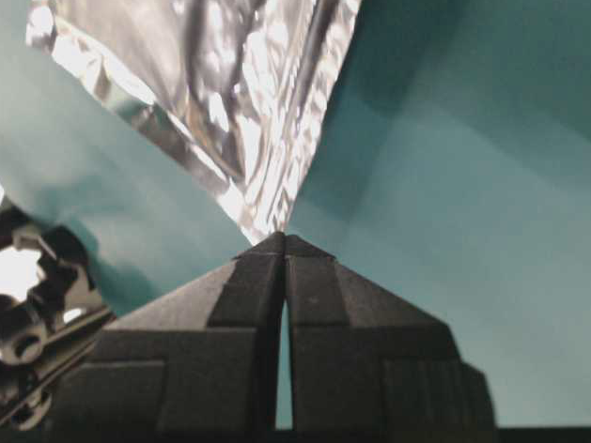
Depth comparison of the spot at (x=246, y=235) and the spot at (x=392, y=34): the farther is the spot at (x=246, y=235).
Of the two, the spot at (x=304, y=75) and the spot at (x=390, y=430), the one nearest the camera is the spot at (x=390, y=430).
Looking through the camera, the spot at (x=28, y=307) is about 17 inches away.
